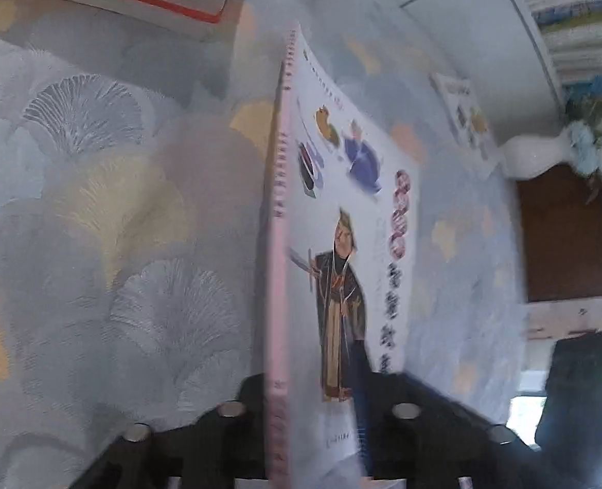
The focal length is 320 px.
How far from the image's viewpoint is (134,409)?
85 mm

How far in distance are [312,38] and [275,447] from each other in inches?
8.72

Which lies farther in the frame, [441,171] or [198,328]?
[441,171]

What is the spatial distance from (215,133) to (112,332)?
0.285ft

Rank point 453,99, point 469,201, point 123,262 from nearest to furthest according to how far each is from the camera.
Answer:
1. point 123,262
2. point 469,201
3. point 453,99

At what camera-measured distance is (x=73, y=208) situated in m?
0.084

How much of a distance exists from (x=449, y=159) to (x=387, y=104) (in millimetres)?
115

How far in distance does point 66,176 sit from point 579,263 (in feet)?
2.490

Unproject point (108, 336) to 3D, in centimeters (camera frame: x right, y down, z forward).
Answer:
(-6.3, 2.8, 8.5)

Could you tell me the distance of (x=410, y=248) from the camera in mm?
211

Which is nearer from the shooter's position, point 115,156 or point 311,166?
point 115,156

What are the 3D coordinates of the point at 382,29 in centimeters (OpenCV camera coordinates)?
(8.0, -22.7, 26.6)

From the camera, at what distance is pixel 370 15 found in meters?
0.257

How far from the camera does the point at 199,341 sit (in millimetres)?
106

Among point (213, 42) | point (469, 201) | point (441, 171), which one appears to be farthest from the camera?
point (469, 201)

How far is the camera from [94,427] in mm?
74

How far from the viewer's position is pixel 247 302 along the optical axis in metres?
0.123

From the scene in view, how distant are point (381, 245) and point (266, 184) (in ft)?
0.280

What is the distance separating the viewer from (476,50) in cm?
40.0

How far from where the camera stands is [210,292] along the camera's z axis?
113 mm

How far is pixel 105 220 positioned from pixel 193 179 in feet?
0.123

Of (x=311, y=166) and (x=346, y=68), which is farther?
(x=346, y=68)

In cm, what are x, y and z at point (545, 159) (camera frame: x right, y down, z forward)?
(46.6, -17.8, 46.1)
